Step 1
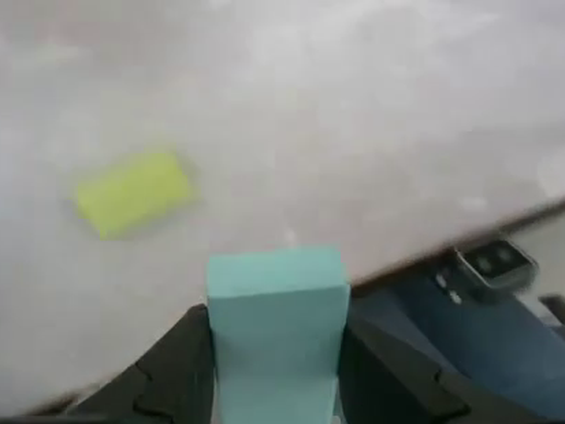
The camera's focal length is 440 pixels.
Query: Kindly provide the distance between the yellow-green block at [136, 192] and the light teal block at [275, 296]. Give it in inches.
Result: Just about 7.2 in.
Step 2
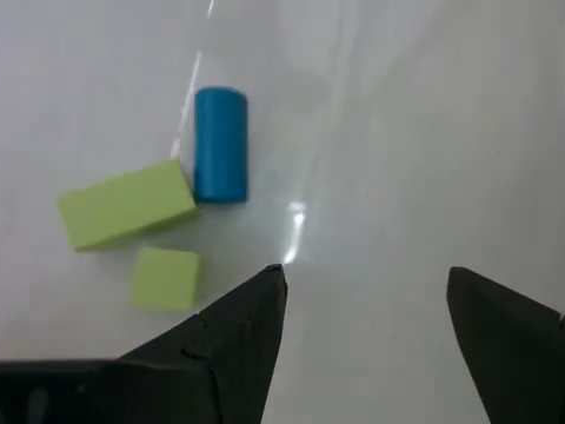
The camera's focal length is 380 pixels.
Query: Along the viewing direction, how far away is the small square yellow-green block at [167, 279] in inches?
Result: I'd estimate 7.5 in.
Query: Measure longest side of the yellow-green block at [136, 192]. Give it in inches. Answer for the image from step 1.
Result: About 2.7 in.
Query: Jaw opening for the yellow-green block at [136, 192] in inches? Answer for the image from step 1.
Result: I'd say 1.5 in.
